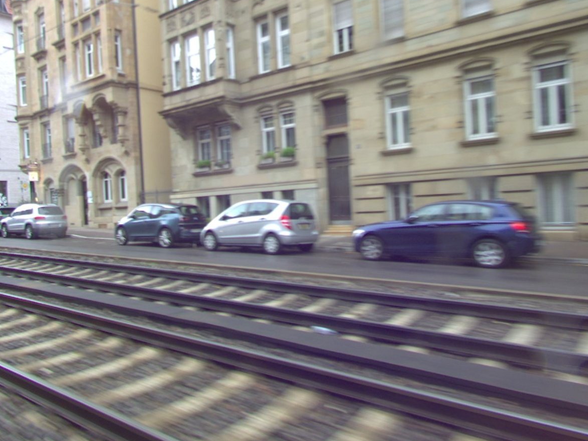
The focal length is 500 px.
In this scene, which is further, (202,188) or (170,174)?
(170,174)

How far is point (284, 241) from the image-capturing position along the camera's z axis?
13.9 meters

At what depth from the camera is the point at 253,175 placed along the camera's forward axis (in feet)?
67.4

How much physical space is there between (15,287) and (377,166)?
39.7ft

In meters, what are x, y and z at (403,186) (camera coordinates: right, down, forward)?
(3.64, -1.12, 17.08)

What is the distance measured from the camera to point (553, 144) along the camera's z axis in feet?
46.6

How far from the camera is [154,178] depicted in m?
26.5

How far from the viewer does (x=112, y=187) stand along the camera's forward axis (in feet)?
89.3

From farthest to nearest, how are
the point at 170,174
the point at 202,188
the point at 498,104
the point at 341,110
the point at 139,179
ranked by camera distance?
the point at 170,174 → the point at 139,179 → the point at 202,188 → the point at 341,110 → the point at 498,104

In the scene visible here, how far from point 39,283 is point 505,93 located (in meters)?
13.2

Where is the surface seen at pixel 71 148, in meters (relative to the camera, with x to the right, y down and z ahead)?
(-13.72, -4.28, 29.81)

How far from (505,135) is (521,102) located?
955mm

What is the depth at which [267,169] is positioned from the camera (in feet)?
65.8

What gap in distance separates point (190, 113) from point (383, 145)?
29.5 feet

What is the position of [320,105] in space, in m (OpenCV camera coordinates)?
(0.97, -4.19, 18.72)

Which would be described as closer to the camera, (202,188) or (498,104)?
(498,104)

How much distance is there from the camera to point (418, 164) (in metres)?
16.5

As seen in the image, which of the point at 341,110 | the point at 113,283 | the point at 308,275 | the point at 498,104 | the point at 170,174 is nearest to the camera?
the point at 308,275

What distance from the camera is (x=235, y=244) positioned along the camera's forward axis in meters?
15.1

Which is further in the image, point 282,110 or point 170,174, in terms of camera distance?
point 170,174

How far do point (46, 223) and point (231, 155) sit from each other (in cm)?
983

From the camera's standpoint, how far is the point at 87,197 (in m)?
29.9

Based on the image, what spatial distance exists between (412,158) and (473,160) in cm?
196
